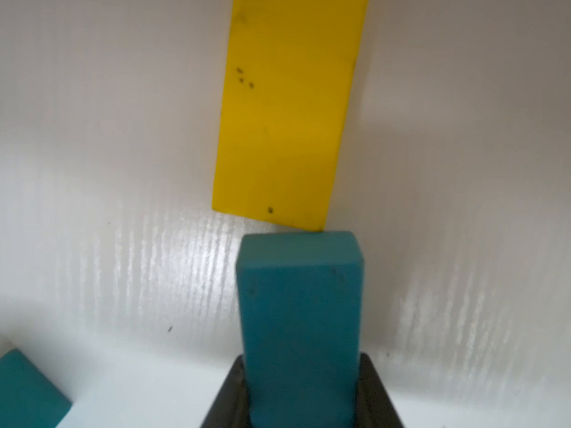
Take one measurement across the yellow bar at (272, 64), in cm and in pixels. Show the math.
True size ≈ 3.2 cm
Opposite edges: (227, 56), (351, 80)
Size in pixels = √((351 − 227)² + (80 − 56)²) = 126 px
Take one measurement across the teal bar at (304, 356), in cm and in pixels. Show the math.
True size ≈ 2.8 cm
Opposite edges: (244, 356), (358, 356)
Size in pixels = 358 − 244 = 114 px
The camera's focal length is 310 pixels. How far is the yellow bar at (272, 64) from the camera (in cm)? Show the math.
Distance = focal length × true size / size in pixels = 310 × 3.2 / 126 = 7.9 cm
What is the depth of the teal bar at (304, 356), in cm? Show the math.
Distance = focal length × true size / size in pixels = 310 × 2.8 / 114 = 7.6 cm
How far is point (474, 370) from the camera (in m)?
0.108
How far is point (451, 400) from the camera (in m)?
0.111
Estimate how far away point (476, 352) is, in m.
0.106
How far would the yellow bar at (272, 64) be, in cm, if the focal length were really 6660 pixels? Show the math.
Distance = focal length × true size / size in pixels = 6660 × 3.2 / 126 = 169.1 cm
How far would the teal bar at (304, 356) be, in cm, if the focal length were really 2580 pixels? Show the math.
Distance = focal length × true size / size in pixels = 2580 × 2.8 / 114 = 63.4 cm
